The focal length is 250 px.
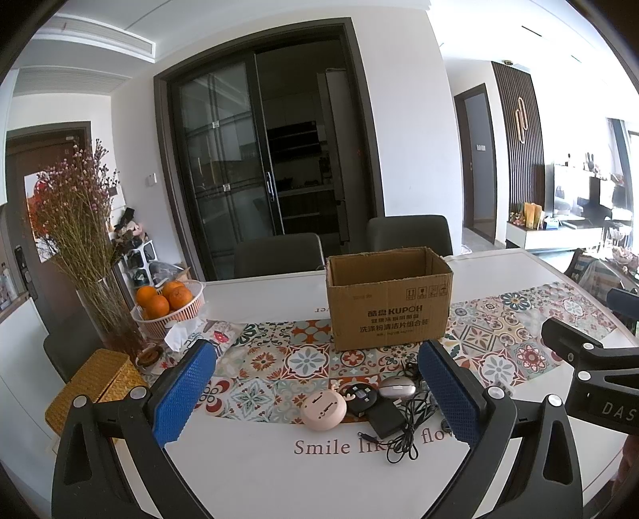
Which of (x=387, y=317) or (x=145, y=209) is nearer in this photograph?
(x=387, y=317)

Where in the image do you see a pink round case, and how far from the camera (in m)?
(323, 410), 0.315 m

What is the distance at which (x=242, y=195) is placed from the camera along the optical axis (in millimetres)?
1685

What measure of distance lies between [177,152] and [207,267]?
98.9 cm

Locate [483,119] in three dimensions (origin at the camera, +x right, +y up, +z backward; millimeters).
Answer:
(2360, 2153, -2364)

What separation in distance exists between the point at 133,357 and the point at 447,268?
74.1 cm

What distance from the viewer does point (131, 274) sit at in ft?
5.429

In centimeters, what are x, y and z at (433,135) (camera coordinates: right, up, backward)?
(76.7, 89.5, -130.5)

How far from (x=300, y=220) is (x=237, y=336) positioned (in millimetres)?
3101

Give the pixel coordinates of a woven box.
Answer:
[95,385]

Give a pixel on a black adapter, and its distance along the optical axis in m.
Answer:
(386, 417), 0.292 m

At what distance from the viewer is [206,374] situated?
98 mm

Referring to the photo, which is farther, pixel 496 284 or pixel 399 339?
pixel 496 284

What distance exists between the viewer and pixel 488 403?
59mm

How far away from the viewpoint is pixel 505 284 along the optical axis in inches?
22.32

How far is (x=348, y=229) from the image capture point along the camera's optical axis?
184.1cm

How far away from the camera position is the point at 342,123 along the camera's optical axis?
151.9 cm

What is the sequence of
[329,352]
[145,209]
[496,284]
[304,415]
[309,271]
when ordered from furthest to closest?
[145,209] > [309,271] > [496,284] > [329,352] > [304,415]

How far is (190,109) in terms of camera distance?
1396mm

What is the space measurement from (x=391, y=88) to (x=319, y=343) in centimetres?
156.7
